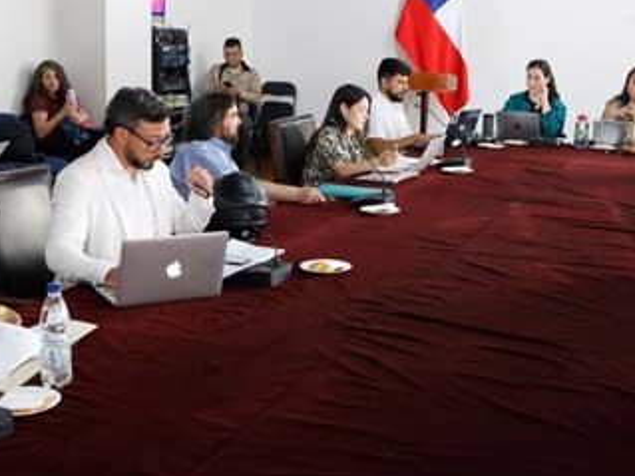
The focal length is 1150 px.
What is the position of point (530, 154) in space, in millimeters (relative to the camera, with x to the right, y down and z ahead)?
(1136, -449, 6067)

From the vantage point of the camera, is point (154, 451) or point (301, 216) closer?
point (154, 451)

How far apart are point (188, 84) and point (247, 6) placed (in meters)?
1.38

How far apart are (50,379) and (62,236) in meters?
0.94

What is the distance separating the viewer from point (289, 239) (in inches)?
139

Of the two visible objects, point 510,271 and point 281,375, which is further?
point 510,271

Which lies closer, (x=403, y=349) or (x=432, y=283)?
(x=403, y=349)

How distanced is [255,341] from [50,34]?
515 centimetres

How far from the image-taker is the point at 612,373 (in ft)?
7.44

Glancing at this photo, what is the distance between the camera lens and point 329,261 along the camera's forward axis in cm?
317

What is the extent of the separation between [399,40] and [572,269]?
606cm

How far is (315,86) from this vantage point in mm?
9432

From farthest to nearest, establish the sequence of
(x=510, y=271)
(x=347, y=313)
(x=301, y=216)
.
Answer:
(x=301, y=216)
(x=510, y=271)
(x=347, y=313)

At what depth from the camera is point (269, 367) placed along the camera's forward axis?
2273 millimetres

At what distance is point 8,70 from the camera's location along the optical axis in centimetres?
688

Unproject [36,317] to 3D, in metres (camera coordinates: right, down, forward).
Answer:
(-0.62, 0.18, 2.64)

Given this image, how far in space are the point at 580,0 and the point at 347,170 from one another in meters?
4.68

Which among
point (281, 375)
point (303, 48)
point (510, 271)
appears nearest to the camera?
point (281, 375)

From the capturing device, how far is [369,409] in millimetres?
2043

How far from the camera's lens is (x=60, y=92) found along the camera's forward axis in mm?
6889

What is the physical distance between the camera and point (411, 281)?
3018 millimetres

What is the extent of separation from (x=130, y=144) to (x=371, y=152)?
2.42 meters

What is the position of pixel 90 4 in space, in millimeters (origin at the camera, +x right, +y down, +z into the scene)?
(-1332, -1381, 7095)
